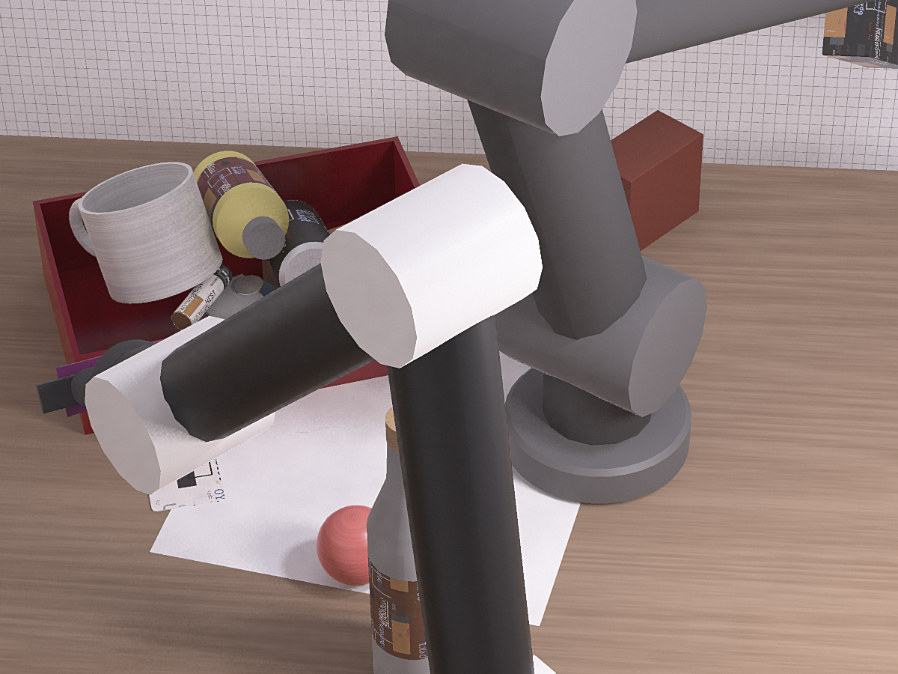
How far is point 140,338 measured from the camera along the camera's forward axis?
2032mm

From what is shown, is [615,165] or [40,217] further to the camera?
[40,217]

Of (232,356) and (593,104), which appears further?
(593,104)

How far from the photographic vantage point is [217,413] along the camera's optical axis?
4.833ft

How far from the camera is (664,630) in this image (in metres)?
1.793

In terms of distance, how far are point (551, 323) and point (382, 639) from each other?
25.6cm

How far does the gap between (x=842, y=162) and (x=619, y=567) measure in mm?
716

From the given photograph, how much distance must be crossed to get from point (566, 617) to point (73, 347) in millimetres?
421

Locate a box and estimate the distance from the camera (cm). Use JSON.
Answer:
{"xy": [659, 174], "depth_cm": 207.7}

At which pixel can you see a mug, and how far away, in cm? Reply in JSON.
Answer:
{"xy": [147, 232], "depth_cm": 194.3}

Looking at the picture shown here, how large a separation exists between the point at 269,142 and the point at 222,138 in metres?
0.045

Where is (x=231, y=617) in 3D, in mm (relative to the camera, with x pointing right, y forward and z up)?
(-152, 1808, -196)

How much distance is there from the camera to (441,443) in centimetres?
136.0

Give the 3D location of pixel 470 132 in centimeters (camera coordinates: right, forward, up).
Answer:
(2.0, 244.0, 19.3)

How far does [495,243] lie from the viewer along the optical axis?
1307 millimetres

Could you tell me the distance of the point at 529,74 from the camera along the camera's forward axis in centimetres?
152.3

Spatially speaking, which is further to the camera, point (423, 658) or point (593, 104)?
point (423, 658)

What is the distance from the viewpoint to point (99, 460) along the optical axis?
1.931m

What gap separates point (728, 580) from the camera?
182.9 cm
